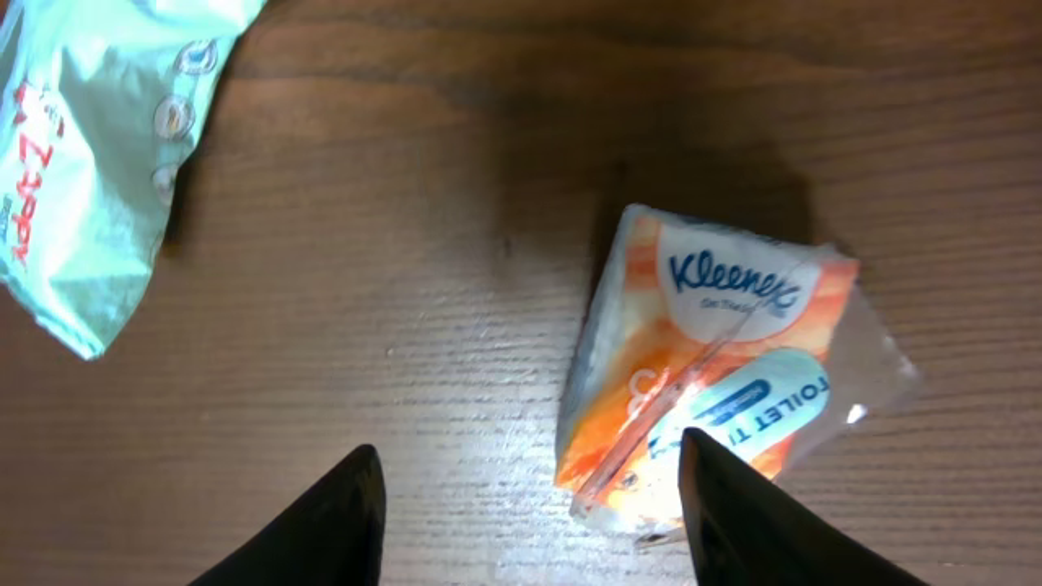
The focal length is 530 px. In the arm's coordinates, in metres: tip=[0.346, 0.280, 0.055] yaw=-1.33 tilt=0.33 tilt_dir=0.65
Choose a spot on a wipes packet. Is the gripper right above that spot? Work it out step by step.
Wipes packet: pixel (82, 147)
Where the gripper would land: (545, 381)
Offset right in the picture ≈ -0.101 m
Offset up in the picture ≈ 0.063 m
Picture right, in the arm's axes = (cos(yaw), sin(yaw)) = (cos(-1.33), sin(-1.33)) = (0.238, -0.971)
Picture up, in the arm's axes = (-sin(yaw), cos(yaw)) = (0.971, 0.238)
Move = offset right · picture right + offset up · picture up = -0.101 · (0.238, -0.971) + 0.063 · (0.971, 0.238) = (0.037, 0.113) m
New position = tip + move = (0.346, 0.280) + (0.037, 0.113) = (0.383, 0.393) m
Distance to move = √(0.037² + 0.113²) = 0.119 m
Lined up (within 0.02 m)? 0.119 ≥ 0.02, so no
